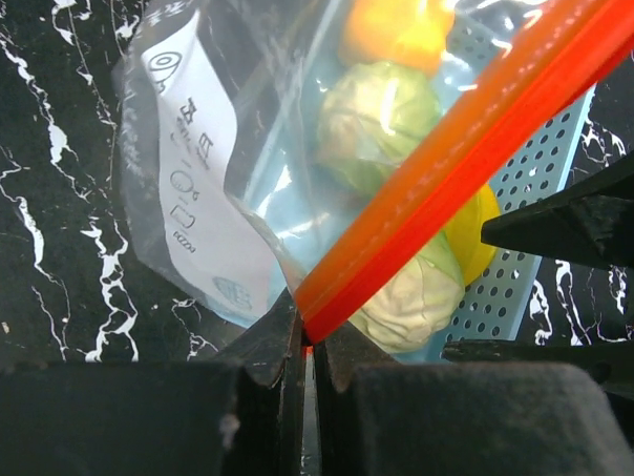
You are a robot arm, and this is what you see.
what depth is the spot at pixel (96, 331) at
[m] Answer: 0.293
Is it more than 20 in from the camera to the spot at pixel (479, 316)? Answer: No.
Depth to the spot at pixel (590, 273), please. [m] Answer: 0.410
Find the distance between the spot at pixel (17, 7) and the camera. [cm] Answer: 29.0
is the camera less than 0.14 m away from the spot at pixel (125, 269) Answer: No.
